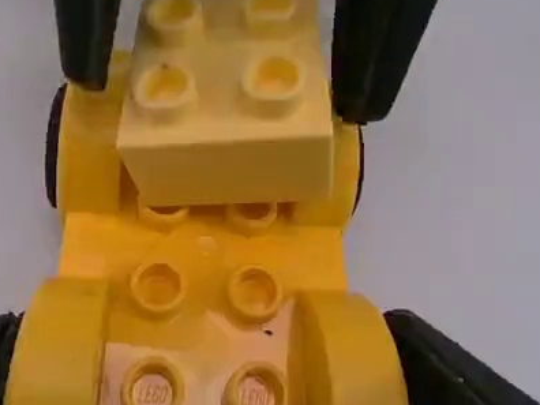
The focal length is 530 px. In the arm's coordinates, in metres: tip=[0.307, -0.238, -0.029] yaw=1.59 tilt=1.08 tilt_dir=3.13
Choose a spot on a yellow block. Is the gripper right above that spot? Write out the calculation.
Yellow block: at (227, 116)
Going straight down, the gripper lands at: (203, 341)
Error right in the image: about 0.001 m
Error up in the image: about 0.024 m
Image right, in the arm's axes = (cos(yaw), sin(yaw)) = (cos(1.59), sin(1.59)) = (-0.019, 1.000)
Image up, in the arm's axes = (-sin(yaw), cos(yaw)) = (-1.000, -0.019)
Move = error right * image right + error up * image up = 0.001 * (-0.019, 1.000) + 0.024 * (-1.000, -0.019) = (-0.024, 0.001) m
New position = tip + move = (0.307, -0.238) + (-0.024, 0.001) = (0.283, -0.237) m
Length of the move = sqrt((-0.024)^2 + 0.001^2) = 0.024 m
Lined up (within 0.02 m)? 0.024 >= 0.02, so no
